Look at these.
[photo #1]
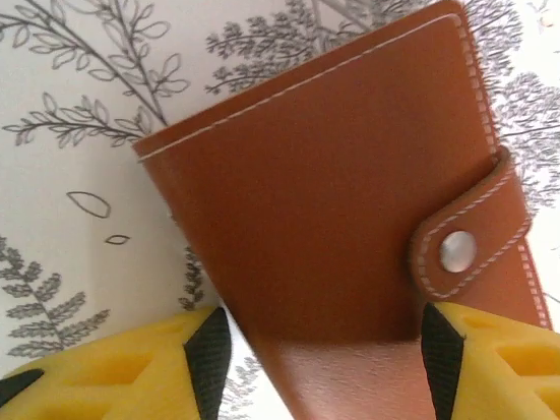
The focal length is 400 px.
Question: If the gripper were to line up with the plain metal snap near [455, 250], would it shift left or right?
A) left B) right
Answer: B

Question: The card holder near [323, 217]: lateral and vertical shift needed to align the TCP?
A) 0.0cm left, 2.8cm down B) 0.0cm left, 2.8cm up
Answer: B

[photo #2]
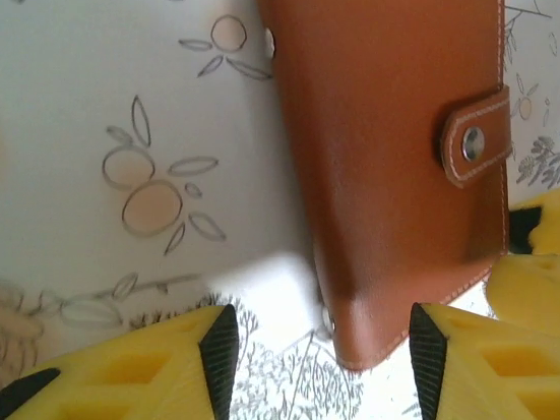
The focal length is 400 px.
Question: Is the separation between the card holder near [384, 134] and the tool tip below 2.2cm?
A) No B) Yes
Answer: A

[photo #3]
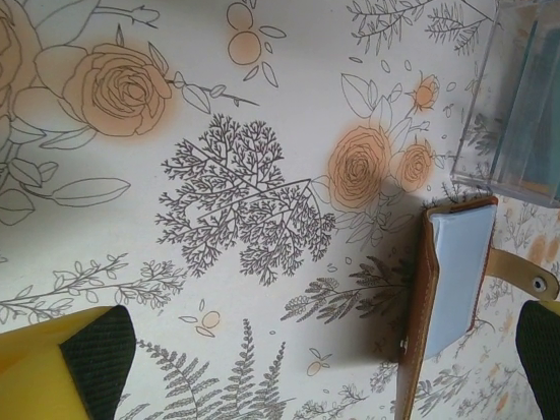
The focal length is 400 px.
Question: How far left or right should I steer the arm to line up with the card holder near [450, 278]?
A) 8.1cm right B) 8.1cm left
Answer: A

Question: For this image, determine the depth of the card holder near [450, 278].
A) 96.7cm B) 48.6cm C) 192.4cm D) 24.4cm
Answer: D

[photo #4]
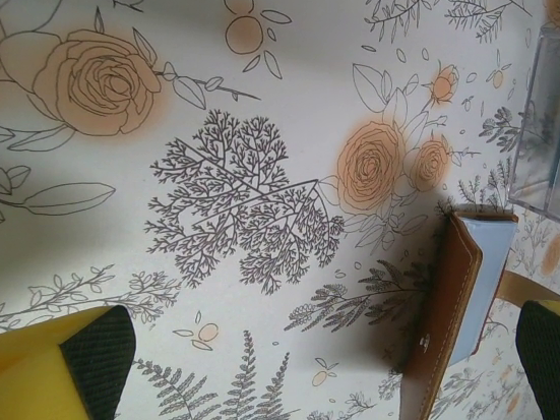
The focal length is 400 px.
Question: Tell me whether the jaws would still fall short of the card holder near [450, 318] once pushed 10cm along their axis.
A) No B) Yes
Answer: A

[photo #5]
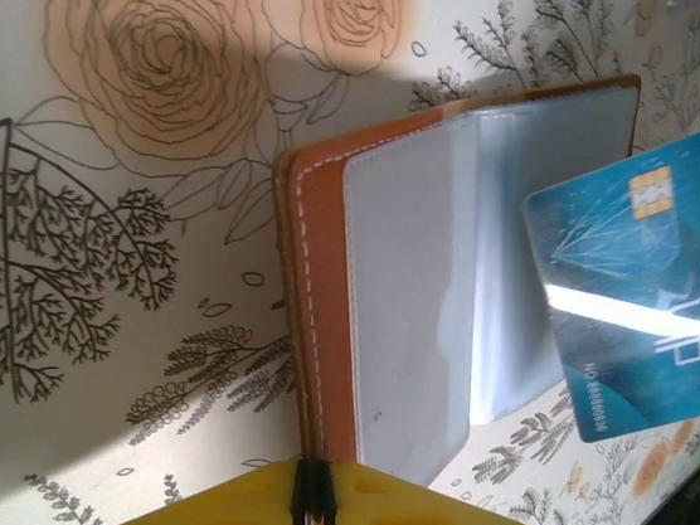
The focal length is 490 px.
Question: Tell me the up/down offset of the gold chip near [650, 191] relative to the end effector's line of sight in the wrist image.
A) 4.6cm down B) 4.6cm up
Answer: B

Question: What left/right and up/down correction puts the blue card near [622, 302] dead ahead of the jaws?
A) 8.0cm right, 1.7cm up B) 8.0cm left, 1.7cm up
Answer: A

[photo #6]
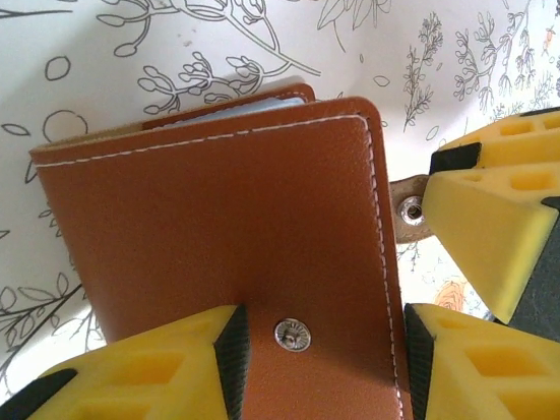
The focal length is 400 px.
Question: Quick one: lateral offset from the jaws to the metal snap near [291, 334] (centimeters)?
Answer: 0.8cm left

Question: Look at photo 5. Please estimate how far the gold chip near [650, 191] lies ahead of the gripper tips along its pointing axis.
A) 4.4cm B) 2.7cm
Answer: A

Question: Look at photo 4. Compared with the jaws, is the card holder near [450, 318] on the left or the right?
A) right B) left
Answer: A

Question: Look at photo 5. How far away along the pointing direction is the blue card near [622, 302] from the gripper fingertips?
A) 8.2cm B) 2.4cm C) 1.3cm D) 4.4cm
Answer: D

